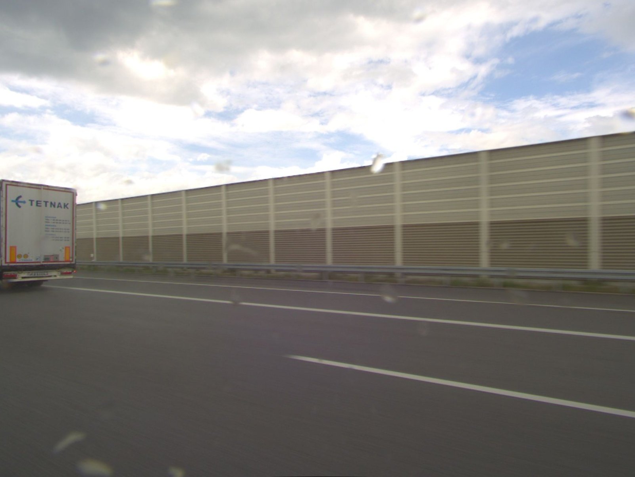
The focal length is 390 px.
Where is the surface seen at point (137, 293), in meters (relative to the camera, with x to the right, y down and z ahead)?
(-6.23, 1.85, 13.45)

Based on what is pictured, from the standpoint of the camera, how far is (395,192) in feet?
64.5

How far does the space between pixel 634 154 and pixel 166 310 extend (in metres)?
17.1

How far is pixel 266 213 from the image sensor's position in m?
24.1

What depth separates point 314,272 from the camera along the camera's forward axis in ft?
72.6

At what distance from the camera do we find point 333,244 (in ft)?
70.0

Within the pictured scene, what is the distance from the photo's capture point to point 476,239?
57.1 feet

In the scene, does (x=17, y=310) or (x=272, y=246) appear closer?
(x=17, y=310)

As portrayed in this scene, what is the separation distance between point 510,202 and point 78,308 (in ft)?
53.6

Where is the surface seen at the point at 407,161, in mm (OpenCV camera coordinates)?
(4437, -3640, 19266)

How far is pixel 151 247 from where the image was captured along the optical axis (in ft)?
98.6

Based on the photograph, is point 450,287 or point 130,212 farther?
point 130,212

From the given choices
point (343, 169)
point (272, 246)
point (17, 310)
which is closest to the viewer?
point (17, 310)

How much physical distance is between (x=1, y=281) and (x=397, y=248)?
55.0 ft

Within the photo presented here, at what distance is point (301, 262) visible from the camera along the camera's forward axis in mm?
22461

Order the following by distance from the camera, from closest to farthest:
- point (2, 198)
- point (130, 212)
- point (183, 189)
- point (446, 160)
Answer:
point (2, 198), point (446, 160), point (183, 189), point (130, 212)

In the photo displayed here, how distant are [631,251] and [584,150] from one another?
4.10 m

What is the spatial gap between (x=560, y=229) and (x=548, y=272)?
2332 millimetres

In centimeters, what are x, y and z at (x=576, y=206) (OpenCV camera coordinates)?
(1034, -122, 1558)

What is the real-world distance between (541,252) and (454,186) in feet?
14.8

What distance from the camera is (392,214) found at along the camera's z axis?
19677 mm

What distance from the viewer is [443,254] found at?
18168 millimetres

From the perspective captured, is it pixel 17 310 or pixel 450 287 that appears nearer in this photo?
pixel 17 310
